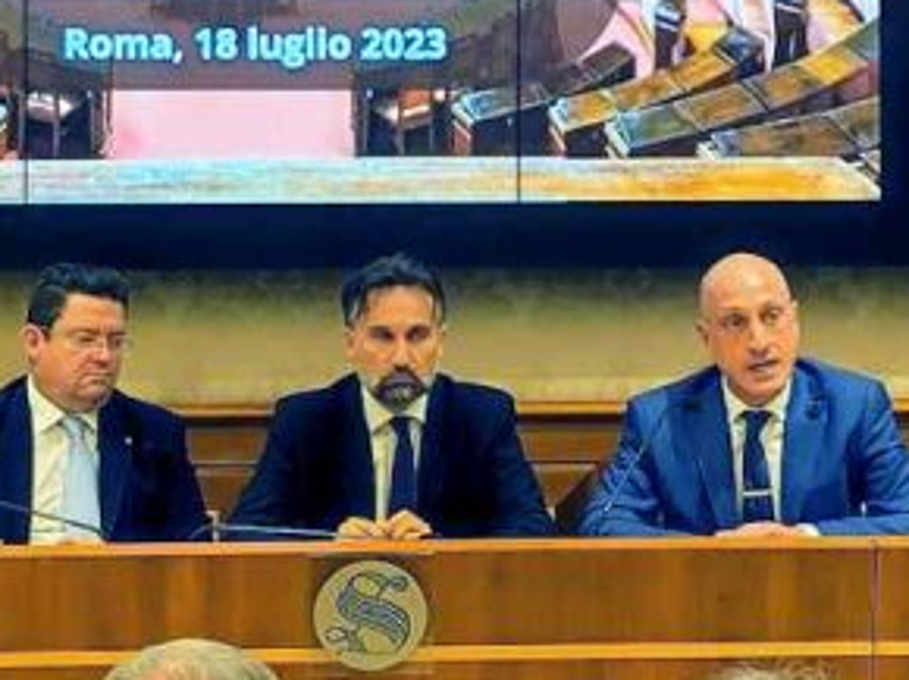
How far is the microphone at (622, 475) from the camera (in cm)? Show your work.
Edge pixels: (636, 396), (648, 537)
Real span across the view ≈ 23.1 cm
Span in the image = √((648 - 636)² + (537 - 396)²) = 142 px
Focal length ≈ 2550 px
Distance = focal length × real span / span in the image = 2550 × 23.1 / 142 = 414.8 cm
